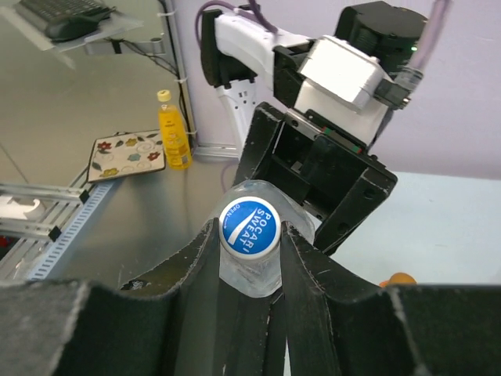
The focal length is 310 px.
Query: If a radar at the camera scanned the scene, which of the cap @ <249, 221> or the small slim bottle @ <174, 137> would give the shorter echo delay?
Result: the cap
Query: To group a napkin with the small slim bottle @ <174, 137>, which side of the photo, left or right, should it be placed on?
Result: left
